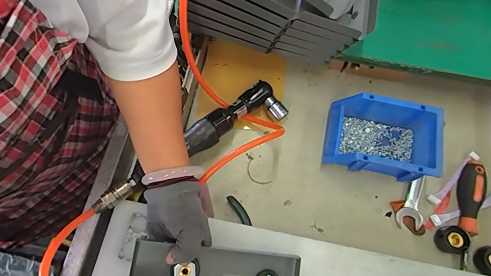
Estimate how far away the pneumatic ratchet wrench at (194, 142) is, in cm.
45.4
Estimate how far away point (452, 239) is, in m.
0.428
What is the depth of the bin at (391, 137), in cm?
47.2
